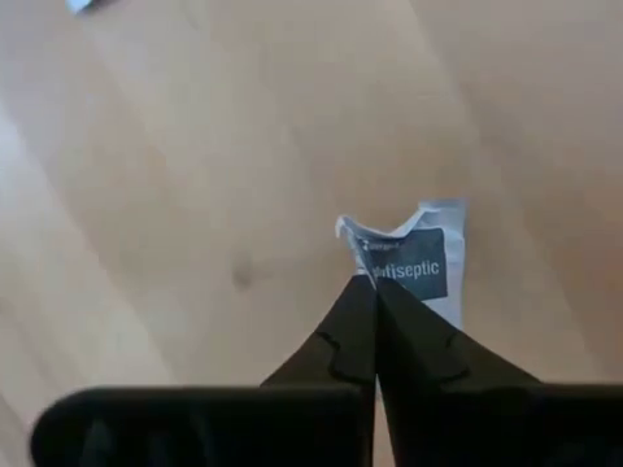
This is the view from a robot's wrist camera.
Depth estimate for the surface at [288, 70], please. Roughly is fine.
5 inches
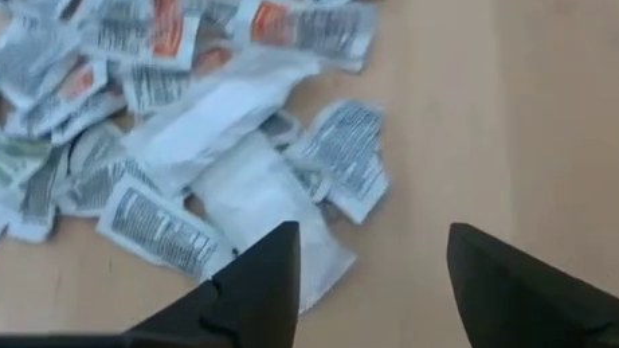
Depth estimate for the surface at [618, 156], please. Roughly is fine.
7 inches
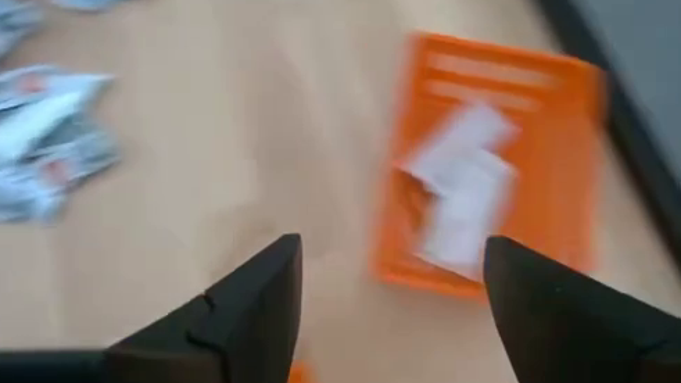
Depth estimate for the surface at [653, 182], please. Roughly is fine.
11 inches
